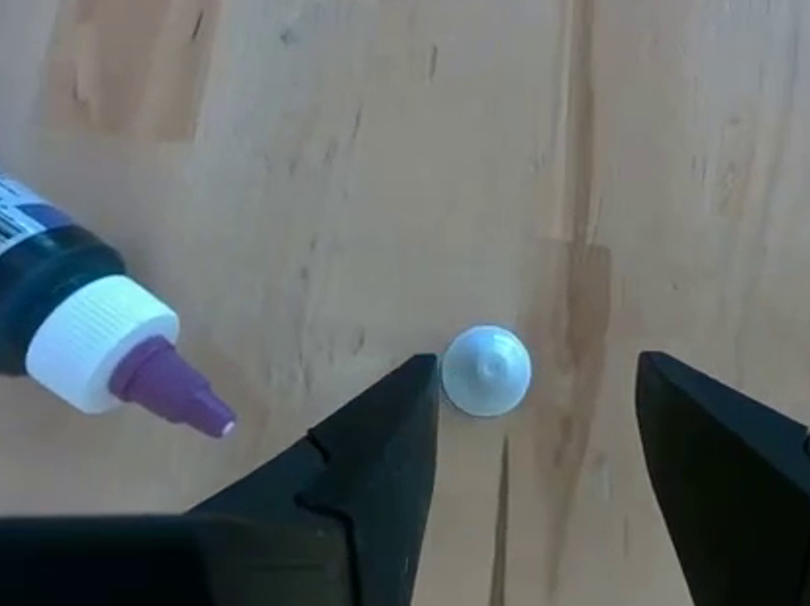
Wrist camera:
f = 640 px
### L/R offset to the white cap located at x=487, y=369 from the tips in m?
Left: 0.011 m.

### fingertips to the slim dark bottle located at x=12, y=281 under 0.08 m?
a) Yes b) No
b

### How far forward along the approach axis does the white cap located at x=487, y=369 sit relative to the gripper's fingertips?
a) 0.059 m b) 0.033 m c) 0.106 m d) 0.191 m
b

